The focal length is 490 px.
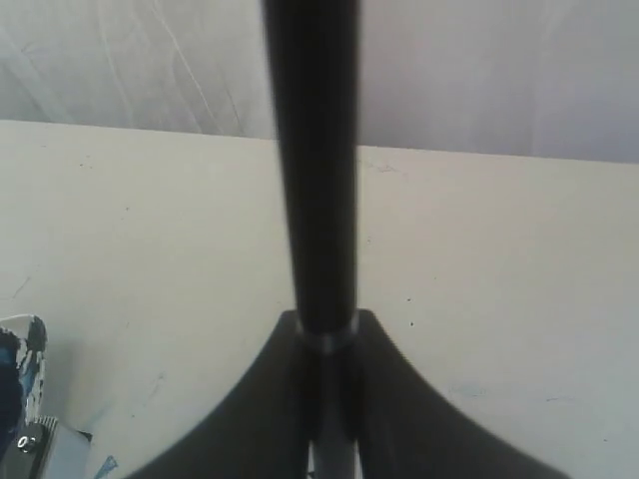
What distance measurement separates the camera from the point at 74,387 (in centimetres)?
42.4

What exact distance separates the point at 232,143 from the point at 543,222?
36.8 centimetres

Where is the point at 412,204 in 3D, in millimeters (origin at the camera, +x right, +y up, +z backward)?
(93, 14, -485)

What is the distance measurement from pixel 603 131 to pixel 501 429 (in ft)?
1.192

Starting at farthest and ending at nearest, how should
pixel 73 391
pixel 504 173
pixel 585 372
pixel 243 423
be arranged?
pixel 504 173 > pixel 73 391 > pixel 585 372 > pixel 243 423

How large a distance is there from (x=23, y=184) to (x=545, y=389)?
640mm

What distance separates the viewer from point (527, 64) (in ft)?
1.674

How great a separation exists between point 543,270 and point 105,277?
41.3 centimetres

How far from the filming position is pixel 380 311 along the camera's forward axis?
412 mm

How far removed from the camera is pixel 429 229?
46.0 centimetres

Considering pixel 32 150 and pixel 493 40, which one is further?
pixel 32 150

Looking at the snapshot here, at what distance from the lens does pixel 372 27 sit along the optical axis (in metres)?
0.533

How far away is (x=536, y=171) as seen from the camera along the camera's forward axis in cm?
48.0

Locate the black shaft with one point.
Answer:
(312, 150)

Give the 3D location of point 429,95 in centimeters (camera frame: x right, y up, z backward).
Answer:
(12.9, 14.3, -57.3)

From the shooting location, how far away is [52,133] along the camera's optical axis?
0.719m

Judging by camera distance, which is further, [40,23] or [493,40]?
[40,23]

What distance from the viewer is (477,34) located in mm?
503
